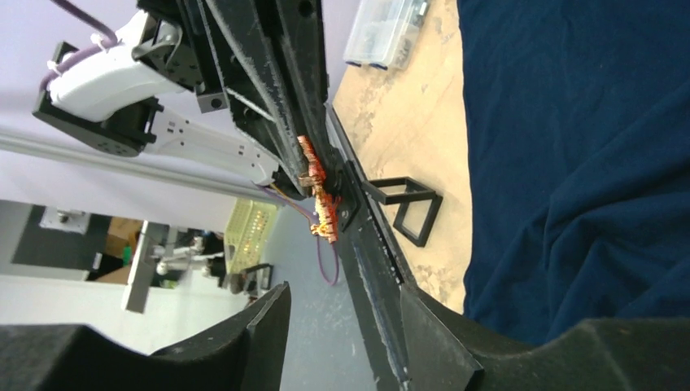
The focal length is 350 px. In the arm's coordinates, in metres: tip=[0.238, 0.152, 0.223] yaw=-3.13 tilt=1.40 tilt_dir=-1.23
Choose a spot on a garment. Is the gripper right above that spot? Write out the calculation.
Garment: at (576, 65)
Spot straight below the gripper: (597, 315)
Gap right in the picture ≈ 0.033 m (as if seen from straight overhead; perspective puts the point's pixel left of the landing spot)
Gap up in the picture ≈ 0.205 m
Picture right, in the arm's axes = (cos(yaw), sin(yaw)) = (cos(-3.13), sin(-3.13)) = (-1.000, -0.012)
Picture up, in the arm's axes = (-sin(yaw), cos(yaw)) = (0.012, -1.000)
Move = gap right × picture right + gap up × picture up = 0.033 × (-1.000, -0.012) + 0.205 × (0.012, -1.000) = (-0.031, -0.205) m
New position = tip + move = (0.238, 0.152) + (-0.031, -0.205) = (0.207, -0.053) m
Length of the move = √((-0.031)² + (-0.205)²) = 0.207 m
Lined up (within 0.02 m)? 0.207 ≥ 0.02, so no
